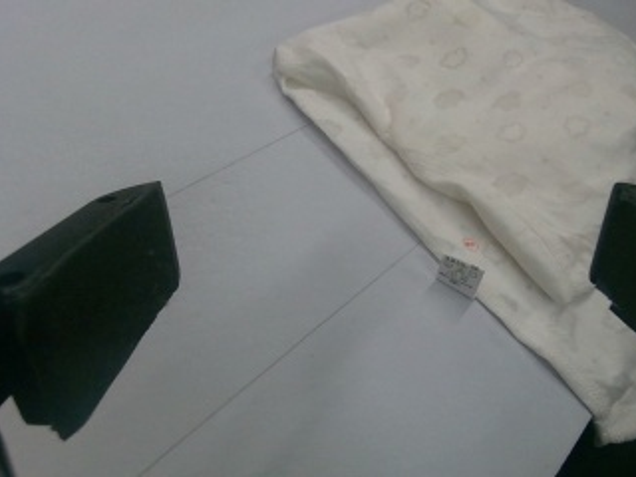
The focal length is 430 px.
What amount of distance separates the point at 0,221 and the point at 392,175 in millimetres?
178

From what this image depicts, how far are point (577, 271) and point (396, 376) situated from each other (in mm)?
103

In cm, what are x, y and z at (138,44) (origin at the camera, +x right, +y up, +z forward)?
(-10.4, 11.3, 25.9)

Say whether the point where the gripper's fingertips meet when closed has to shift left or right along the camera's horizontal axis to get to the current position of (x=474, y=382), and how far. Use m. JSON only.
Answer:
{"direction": "right", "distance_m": 0.053}

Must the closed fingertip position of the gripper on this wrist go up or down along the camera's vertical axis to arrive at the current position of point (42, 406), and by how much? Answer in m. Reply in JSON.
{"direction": "down", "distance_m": 0.027}

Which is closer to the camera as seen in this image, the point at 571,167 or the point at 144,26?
the point at 571,167

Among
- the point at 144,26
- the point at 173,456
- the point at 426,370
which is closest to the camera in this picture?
the point at 173,456

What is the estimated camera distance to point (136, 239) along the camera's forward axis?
0.08m

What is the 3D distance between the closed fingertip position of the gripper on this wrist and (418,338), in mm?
98

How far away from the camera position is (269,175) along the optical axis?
0.22 metres

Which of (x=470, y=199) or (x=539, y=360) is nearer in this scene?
(x=539, y=360)

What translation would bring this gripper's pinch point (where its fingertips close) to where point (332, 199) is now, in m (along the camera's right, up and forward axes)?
(-0.006, 0.015, 0.113)

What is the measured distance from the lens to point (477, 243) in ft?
0.70

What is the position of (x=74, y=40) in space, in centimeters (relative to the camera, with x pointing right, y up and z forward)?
(-13.6, 11.1, 25.3)

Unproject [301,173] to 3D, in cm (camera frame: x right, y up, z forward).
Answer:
(-0.8, 3.3, 22.5)

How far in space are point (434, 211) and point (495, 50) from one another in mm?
124

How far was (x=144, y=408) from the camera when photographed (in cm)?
16.0

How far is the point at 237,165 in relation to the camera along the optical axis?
0.22 m

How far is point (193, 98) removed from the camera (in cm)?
24.3

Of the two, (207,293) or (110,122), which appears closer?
(207,293)

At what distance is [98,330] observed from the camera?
0.07 m

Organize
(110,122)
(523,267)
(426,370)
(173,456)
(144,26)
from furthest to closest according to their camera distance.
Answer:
(144,26) → (110,122) → (523,267) → (426,370) → (173,456)

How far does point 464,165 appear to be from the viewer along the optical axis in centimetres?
22.4

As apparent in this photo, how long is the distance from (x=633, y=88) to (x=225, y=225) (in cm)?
25.1

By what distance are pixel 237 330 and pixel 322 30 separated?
18.9cm

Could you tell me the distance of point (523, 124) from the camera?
230 mm

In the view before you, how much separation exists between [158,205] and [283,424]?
0.11 metres
